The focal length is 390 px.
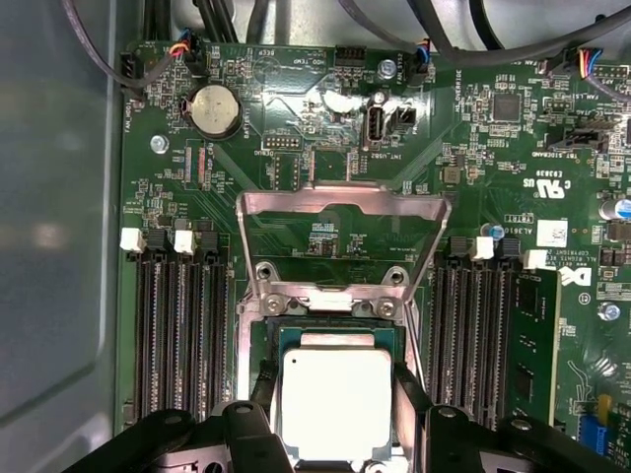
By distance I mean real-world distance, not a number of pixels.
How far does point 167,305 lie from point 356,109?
116 millimetres

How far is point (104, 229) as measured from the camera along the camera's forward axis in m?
0.159

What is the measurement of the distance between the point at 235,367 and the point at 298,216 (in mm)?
70

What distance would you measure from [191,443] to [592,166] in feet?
0.613

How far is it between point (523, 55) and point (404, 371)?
0.443ft

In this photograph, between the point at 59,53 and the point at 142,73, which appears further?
the point at 142,73

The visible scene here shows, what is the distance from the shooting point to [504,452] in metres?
0.099

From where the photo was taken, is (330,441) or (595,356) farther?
(595,356)

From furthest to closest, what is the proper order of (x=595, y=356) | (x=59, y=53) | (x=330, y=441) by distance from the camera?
(x=595, y=356)
(x=330, y=441)
(x=59, y=53)

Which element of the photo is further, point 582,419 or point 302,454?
point 582,419

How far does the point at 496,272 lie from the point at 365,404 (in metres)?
0.076

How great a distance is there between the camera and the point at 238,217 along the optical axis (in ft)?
0.543

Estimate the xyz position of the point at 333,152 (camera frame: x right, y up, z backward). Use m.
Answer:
(0.009, 0.039, -0.167)

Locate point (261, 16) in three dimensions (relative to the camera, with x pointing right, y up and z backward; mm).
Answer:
(-24, 106, -181)

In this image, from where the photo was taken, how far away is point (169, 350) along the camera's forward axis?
0.166 metres

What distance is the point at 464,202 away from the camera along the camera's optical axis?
168 millimetres

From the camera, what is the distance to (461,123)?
167 mm

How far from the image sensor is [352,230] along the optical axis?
168 mm

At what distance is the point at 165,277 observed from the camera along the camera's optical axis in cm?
16.4

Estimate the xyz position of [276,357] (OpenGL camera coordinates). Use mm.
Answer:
(-15, -46, -158)

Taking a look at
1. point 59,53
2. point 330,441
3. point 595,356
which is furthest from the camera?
point 595,356

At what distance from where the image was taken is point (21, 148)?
0.112m

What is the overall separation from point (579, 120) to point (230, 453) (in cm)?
18.5
